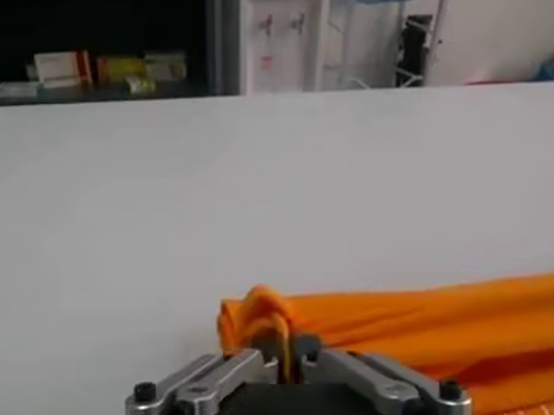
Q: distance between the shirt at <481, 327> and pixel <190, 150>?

32 cm

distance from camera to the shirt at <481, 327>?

26 cm

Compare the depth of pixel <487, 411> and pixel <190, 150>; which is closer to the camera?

pixel <487, 411>

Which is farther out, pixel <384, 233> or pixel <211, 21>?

pixel <211, 21>

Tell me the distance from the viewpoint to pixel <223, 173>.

44 cm

